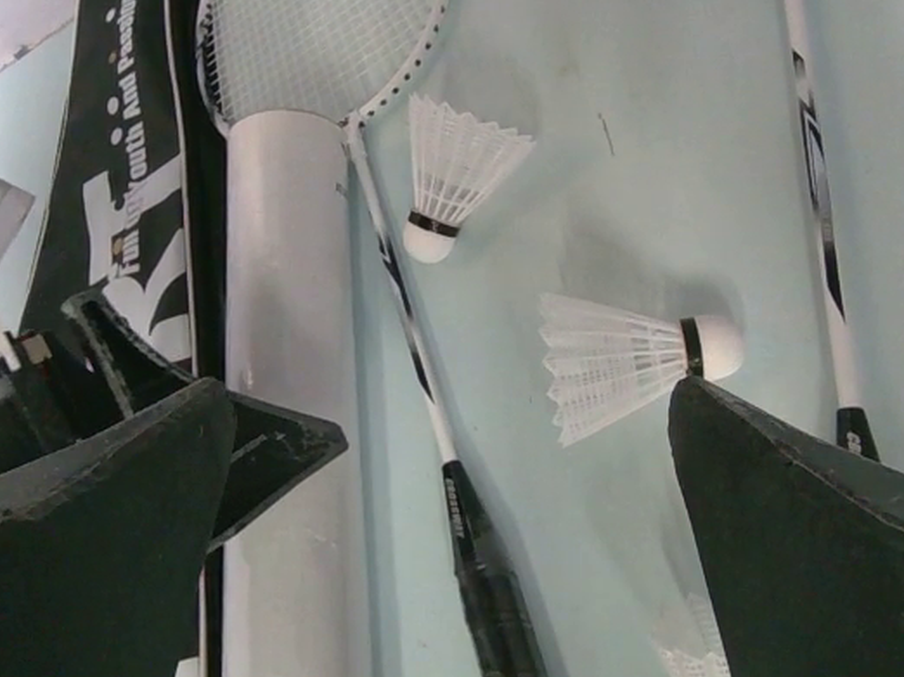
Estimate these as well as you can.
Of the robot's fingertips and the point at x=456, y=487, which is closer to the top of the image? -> The robot's fingertips are closer to the top edge than the point at x=456, y=487.
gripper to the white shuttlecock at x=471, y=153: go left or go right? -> Right, no doubt.
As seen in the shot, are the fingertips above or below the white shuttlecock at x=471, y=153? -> The fingertips appear below the white shuttlecock at x=471, y=153 in the shot.
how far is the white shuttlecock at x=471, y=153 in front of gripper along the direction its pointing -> 7.8 inches more.
